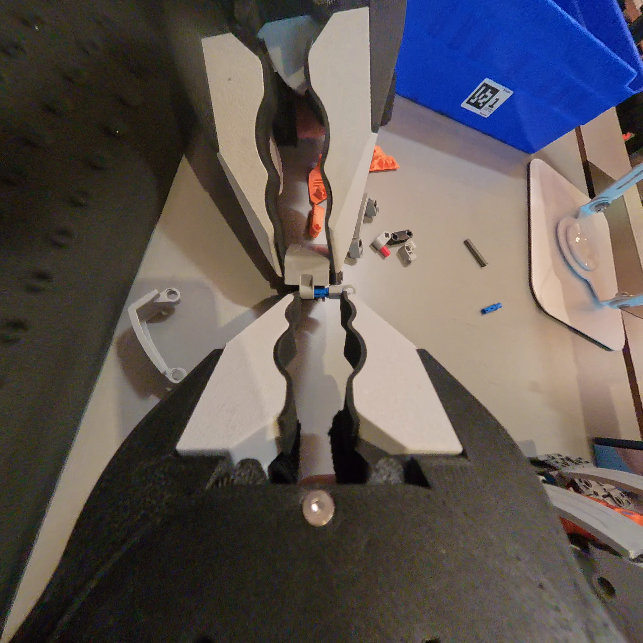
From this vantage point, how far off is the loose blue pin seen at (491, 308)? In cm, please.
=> 24.7 centimeters.
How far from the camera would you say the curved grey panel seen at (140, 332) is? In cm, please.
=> 11.9 centimeters.
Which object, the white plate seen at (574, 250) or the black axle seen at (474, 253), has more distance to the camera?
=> The white plate.
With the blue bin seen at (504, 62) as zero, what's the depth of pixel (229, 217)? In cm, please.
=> -7.0 centimeters.
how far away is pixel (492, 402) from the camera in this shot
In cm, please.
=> 22.4 centimeters.
